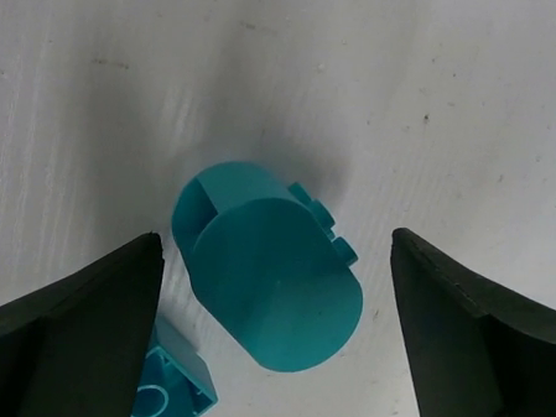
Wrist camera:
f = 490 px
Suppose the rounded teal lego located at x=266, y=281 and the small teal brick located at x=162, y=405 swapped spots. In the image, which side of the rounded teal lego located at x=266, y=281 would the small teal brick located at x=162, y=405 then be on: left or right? Right
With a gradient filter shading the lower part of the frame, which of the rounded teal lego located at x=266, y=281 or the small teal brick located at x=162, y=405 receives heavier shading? The small teal brick
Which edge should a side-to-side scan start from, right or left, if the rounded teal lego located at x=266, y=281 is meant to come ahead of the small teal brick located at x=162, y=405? Right
